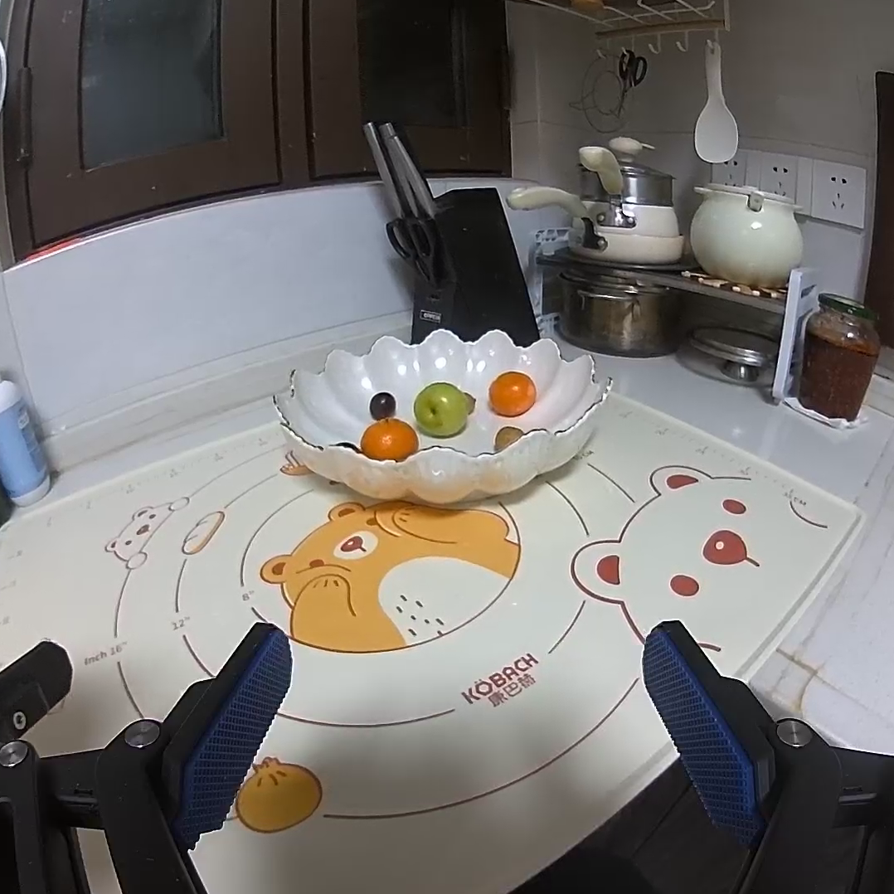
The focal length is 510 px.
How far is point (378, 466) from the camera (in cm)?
32.5
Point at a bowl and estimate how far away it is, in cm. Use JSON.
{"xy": [323, 407], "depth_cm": 47.3}
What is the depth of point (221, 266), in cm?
51.5
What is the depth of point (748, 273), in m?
0.538
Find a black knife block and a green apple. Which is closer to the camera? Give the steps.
Black knife block: pixel (479, 291), depth ≈ 61.0 cm
Green apple: pixel (438, 407), depth ≈ 44.3 cm
Depths: 44.3 < 61.0
Closer: green apple
